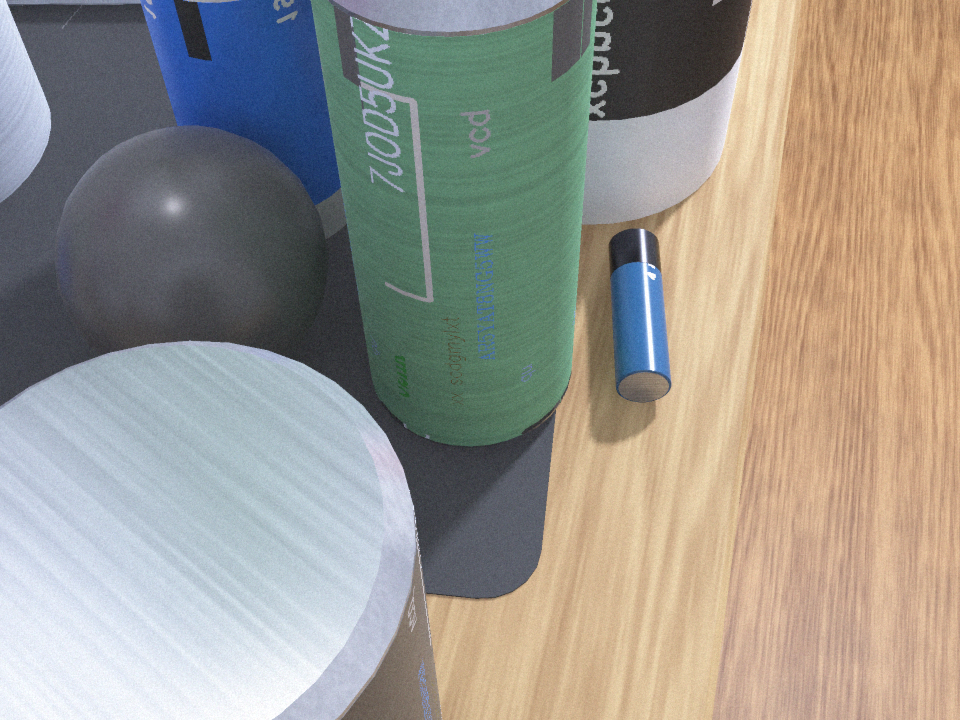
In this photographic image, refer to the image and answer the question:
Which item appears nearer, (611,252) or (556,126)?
(556,126)

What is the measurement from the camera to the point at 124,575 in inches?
6.08

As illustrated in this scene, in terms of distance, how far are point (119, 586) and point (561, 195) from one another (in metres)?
0.121

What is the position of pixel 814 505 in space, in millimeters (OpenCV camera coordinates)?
(340, 148, 1173)

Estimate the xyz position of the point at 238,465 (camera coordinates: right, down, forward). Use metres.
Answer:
(-0.034, 0.015, 0.165)

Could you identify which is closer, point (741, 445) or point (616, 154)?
point (741, 445)

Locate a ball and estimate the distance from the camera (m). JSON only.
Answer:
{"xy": [191, 245], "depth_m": 0.259}

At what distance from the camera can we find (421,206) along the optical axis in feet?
0.736

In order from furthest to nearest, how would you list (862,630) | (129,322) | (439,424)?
(862,630) > (439,424) > (129,322)

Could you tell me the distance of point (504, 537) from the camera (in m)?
0.280

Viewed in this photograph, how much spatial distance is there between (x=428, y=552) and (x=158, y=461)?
122 mm

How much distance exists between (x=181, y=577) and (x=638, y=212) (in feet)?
0.717

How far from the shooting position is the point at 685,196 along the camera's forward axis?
34.7cm

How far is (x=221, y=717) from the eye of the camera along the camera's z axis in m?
0.142

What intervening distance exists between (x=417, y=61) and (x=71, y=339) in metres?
0.167

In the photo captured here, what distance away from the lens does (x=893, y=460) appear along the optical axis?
120.4cm

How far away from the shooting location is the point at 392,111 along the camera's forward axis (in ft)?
0.680

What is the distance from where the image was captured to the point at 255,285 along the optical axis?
0.266 metres
